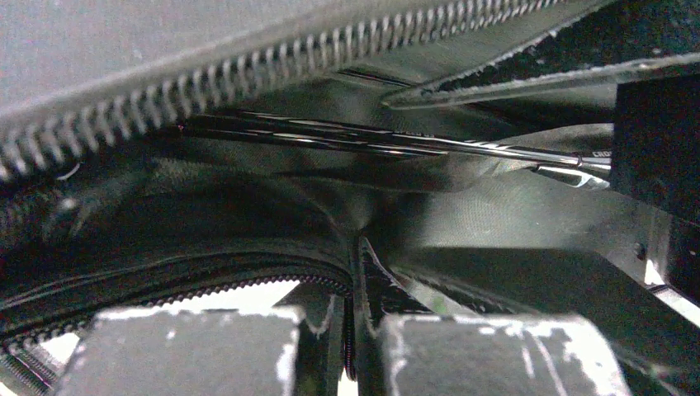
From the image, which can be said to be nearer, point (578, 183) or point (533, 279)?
point (533, 279)

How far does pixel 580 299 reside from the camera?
9.5cm

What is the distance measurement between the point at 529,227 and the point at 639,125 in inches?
4.26

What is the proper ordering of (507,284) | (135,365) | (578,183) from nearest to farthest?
1. (135,365)
2. (507,284)
3. (578,183)

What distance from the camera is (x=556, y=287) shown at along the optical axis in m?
0.102

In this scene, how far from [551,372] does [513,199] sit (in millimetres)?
189

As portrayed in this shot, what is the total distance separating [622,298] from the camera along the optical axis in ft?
0.310

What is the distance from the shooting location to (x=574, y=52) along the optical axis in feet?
0.245

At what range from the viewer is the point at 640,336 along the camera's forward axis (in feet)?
0.262

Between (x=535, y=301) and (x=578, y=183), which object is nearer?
(x=535, y=301)

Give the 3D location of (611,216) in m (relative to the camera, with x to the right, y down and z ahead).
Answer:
(0.149, 0.010, 0.206)

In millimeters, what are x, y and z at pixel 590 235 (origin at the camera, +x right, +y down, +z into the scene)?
(136, 21, 205)

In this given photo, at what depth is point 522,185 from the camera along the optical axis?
202mm

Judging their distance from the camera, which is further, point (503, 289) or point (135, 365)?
point (503, 289)

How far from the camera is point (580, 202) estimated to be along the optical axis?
0.204 m

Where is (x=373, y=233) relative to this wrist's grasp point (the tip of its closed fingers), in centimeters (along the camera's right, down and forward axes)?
(1.1, -0.1, 3.7)

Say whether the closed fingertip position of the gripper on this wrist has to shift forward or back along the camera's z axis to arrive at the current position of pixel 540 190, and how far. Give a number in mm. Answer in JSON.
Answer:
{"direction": "forward", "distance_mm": 53}

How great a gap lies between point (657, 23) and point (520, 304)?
0.068 metres

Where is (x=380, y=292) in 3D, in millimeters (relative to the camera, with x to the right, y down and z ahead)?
(6, 23, 88)

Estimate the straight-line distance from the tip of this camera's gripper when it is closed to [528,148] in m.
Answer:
0.116

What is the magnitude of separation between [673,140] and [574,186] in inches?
4.44

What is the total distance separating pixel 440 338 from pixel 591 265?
10.6cm

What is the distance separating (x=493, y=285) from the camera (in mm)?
105

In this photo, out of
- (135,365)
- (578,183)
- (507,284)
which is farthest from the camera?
(578,183)

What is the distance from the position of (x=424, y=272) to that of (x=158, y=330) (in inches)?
3.89

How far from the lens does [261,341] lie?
0.104 feet

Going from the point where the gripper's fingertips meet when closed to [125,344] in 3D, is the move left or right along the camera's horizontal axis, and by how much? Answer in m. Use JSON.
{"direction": "left", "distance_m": 0.019}
